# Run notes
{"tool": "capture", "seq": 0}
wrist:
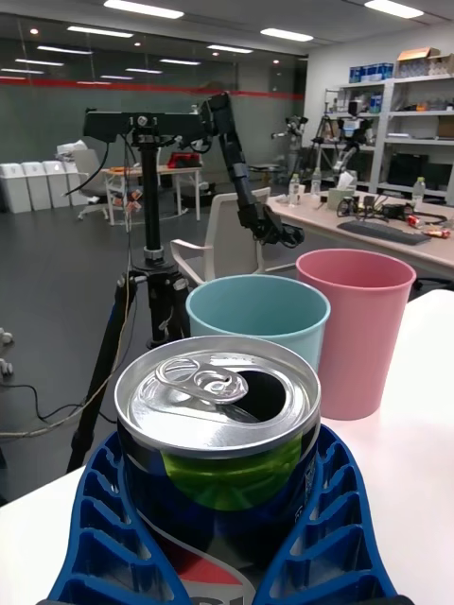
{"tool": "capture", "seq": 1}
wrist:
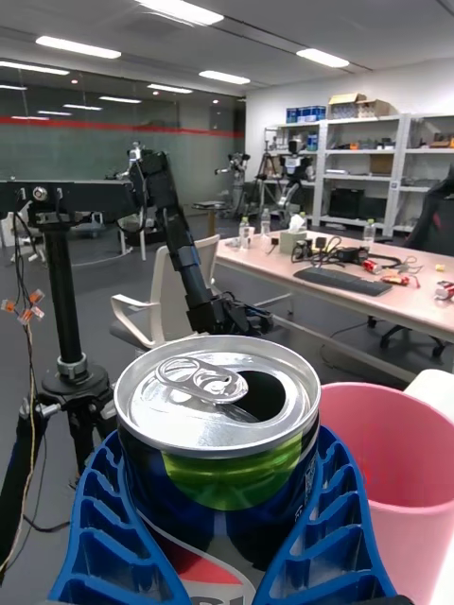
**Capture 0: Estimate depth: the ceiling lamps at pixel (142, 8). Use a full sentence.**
The depth at the ceiling lamps at pixel (142, 8) is 17.8 ft.

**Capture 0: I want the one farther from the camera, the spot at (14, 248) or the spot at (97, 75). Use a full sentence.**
Comparing the spot at (97, 75) and the spot at (14, 248), the more distant object is the spot at (97, 75).

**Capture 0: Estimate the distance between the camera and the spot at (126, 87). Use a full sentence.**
The distance between the lens and the spot at (126, 87) is 20.9 ft.

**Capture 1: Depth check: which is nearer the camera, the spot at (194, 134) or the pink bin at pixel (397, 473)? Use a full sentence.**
For the spot at (194, 134) versus the pink bin at pixel (397, 473), closer to the camera is the pink bin at pixel (397, 473).

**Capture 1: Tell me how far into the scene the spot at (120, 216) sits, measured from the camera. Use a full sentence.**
The depth at the spot at (120, 216) is 1.6 ft.

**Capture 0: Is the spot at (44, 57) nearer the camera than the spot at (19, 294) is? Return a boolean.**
false

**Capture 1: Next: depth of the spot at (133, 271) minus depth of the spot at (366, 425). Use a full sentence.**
Taking the spot at (366, 425) as the reference, the spot at (133, 271) is farther away by 13.3 ft.

